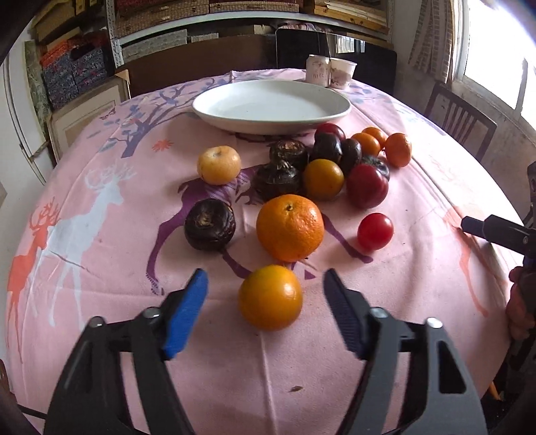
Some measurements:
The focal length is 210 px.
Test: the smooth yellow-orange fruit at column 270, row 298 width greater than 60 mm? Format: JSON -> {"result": false}
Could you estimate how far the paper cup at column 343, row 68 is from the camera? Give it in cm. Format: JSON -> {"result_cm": 39.3}
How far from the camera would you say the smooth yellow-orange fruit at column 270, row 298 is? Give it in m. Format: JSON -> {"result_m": 0.098}
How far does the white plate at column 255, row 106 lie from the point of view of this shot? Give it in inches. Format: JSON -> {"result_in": 12.6}
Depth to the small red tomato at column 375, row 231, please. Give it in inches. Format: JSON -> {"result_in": 5.4}
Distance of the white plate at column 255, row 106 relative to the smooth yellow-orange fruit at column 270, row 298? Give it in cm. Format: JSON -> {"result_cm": 32.6}
